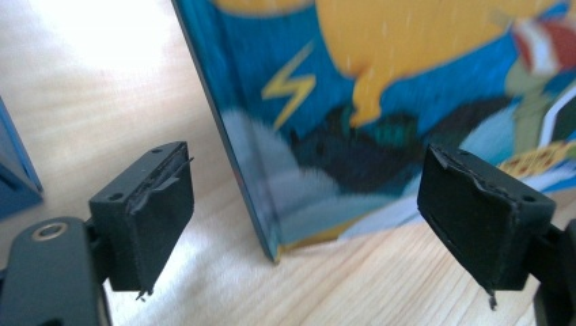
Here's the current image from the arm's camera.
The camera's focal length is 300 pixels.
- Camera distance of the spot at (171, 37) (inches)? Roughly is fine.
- 8 inches
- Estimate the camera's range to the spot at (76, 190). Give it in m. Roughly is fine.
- 0.14 metres
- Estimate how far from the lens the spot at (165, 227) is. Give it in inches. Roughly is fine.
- 3 inches
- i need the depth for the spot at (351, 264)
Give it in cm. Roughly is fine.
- 14 centimetres
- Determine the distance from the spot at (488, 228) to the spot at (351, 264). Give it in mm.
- 80 millimetres
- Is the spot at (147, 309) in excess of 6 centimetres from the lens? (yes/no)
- yes
